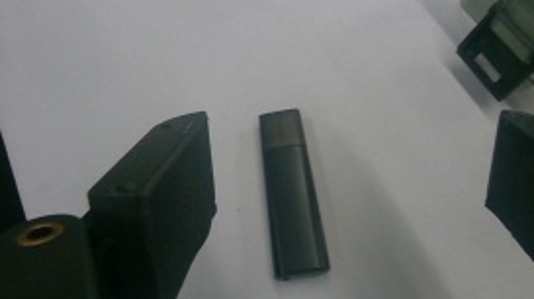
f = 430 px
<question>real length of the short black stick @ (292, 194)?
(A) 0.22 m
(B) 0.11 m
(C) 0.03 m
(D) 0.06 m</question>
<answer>(D) 0.06 m</answer>
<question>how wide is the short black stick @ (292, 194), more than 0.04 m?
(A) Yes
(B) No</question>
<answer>(B) No</answer>
